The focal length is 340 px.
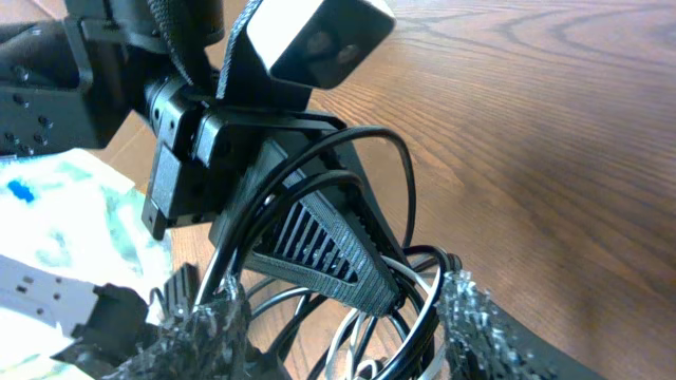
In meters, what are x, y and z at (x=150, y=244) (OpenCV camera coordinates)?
(-0.525, 0.159, 0.971)

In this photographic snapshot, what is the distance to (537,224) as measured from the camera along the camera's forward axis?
0.305m

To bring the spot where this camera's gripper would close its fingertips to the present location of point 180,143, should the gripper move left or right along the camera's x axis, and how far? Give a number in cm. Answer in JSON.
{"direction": "left", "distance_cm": 5.9}

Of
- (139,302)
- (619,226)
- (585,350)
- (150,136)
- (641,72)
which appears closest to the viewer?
(585,350)

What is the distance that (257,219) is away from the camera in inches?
5.32

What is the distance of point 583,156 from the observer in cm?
31.7

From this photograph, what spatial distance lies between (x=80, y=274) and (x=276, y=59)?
1.070 metres

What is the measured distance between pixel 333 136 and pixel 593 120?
0.313 meters

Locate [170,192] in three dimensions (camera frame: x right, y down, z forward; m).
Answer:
(-0.066, 0.002, 0.137)

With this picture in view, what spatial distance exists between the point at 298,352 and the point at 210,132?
324mm

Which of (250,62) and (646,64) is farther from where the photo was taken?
(646,64)

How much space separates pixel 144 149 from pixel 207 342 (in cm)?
93.0

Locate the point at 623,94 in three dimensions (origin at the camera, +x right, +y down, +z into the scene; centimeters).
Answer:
(28.0, -9.1, 32.9)

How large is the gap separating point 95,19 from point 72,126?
0.184 ft

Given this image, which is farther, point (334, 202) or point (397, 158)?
point (397, 158)

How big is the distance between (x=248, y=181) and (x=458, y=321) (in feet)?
0.315

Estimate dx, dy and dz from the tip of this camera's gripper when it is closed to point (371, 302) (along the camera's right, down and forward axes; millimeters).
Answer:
(14, 7, 31)

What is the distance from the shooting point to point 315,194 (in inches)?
5.13

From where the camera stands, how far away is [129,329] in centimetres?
40.1

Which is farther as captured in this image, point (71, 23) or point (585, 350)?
point (585, 350)

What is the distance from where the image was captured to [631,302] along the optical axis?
0.770 feet

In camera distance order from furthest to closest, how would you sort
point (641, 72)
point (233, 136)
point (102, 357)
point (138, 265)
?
point (138, 265) > point (102, 357) > point (641, 72) > point (233, 136)

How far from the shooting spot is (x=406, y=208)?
411 mm

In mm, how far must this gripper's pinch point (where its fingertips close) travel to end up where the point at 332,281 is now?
39

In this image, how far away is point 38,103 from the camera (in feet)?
0.560

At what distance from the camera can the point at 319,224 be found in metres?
0.134

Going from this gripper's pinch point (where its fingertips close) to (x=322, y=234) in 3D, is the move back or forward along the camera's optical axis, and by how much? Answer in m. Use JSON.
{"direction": "forward", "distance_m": 0.040}
